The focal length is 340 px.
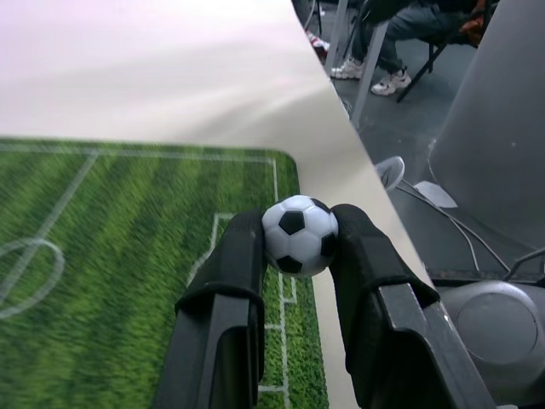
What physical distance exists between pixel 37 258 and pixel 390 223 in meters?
0.174

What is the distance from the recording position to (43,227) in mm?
165

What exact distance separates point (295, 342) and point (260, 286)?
0.070m

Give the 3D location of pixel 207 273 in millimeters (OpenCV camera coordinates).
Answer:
(-13, 14, 69)

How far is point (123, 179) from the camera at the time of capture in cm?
19.6

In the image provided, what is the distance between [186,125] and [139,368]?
173mm

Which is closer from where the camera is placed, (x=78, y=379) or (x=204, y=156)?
(x=78, y=379)

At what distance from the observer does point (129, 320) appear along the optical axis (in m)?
0.131

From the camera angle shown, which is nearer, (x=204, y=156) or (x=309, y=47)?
(x=204, y=156)

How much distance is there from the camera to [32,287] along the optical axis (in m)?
0.140

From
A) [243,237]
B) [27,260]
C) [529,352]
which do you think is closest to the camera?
[243,237]

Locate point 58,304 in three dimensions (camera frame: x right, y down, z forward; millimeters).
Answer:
(-87, 40, 134)

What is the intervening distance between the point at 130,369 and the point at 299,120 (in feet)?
0.669

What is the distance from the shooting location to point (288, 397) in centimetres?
11.3

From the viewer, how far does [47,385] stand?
11.2cm

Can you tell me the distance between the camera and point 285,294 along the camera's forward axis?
14.3cm

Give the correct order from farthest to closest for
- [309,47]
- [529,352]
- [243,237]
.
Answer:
[309,47] → [529,352] → [243,237]

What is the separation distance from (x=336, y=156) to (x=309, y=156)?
0.019 meters

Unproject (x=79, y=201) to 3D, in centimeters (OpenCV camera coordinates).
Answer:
(-10.4, -0.2, 18.0)

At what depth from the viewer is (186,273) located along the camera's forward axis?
5.84 inches

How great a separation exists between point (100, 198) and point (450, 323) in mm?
178

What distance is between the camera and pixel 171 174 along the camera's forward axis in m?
0.202

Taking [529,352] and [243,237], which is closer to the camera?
[243,237]
